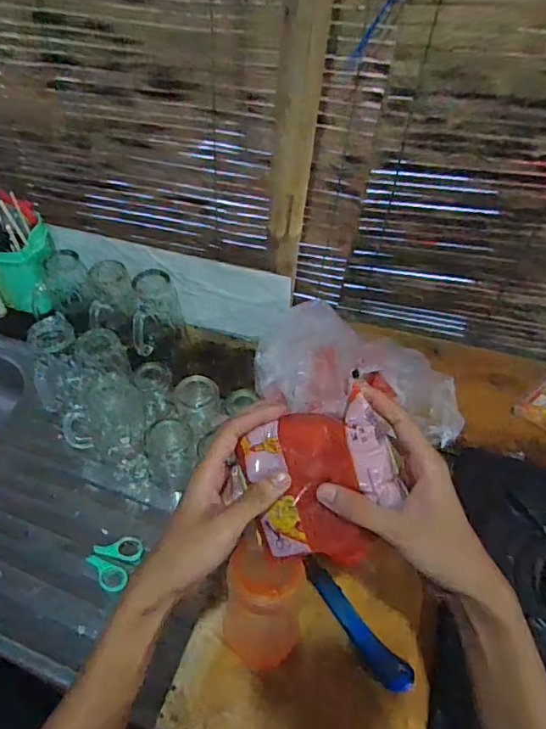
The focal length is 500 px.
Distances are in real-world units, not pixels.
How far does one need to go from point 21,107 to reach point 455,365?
0.82 meters

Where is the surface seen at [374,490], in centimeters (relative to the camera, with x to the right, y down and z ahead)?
(7.1, 9.3, 36.0)

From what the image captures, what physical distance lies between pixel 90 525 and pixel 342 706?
367mm

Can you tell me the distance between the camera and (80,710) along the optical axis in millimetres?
315

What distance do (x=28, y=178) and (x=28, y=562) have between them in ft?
2.21

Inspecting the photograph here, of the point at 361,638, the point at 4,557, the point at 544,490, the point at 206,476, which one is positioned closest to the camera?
the point at 206,476

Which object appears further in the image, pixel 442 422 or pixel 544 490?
pixel 544 490

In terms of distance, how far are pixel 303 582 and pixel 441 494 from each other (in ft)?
0.85

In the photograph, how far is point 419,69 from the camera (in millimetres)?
630

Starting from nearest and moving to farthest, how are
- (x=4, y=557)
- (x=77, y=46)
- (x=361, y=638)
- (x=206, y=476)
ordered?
(x=206, y=476) < (x=361, y=638) < (x=4, y=557) < (x=77, y=46)

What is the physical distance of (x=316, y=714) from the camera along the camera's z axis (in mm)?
477

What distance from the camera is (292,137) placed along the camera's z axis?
0.64 m

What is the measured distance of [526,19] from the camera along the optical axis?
581 mm

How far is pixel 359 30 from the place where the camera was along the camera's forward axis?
2.055 feet

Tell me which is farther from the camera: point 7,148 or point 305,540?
point 7,148

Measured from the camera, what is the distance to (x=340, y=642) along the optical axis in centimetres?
51.8

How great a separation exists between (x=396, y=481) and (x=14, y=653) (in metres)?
0.46

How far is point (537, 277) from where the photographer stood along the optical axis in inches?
30.85

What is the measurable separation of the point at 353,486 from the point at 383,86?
1.703 ft

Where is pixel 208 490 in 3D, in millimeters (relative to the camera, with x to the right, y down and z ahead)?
(-48, 93, 353)

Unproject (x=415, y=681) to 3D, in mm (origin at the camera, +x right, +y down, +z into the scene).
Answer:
(141, 322, 495)

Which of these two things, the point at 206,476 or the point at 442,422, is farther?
the point at 442,422

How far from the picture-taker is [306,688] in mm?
490
